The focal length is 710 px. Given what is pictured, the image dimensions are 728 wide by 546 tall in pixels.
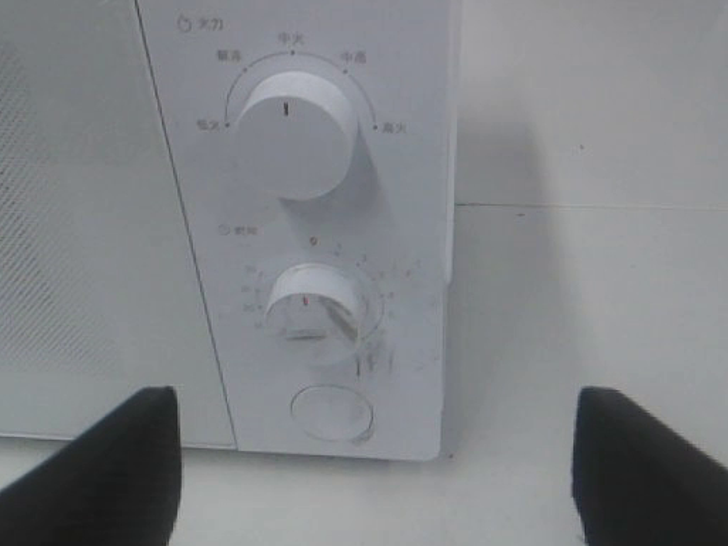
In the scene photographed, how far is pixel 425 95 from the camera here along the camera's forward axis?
8.65 inches

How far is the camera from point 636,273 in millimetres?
470

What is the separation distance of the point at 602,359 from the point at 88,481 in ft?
1.18

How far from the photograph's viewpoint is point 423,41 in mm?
210

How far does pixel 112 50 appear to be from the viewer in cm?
22.2

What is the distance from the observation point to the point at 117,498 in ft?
0.31

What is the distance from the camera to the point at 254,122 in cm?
21.3

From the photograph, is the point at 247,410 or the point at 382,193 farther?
the point at 247,410

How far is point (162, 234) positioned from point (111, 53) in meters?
0.07

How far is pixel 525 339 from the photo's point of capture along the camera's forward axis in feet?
1.38

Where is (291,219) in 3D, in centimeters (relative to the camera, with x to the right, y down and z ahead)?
(-2.6, -1.9, 25.2)

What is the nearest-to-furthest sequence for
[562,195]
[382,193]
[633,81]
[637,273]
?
[382,193] < [637,273] < [562,195] < [633,81]

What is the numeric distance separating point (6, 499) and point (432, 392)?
0.751 ft

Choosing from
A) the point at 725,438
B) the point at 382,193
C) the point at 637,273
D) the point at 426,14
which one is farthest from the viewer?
the point at 637,273

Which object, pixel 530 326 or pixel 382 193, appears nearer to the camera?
pixel 382 193

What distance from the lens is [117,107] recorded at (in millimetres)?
234

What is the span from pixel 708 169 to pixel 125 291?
48.4 cm

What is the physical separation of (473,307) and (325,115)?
0.26 m

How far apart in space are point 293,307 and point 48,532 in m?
0.18

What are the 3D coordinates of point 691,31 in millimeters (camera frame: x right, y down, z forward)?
(394, -290, 847)

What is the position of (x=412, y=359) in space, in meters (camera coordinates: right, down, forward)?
(0.020, 0.035, 0.289)

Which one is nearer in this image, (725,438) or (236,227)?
(236,227)

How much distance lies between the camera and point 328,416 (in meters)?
0.31
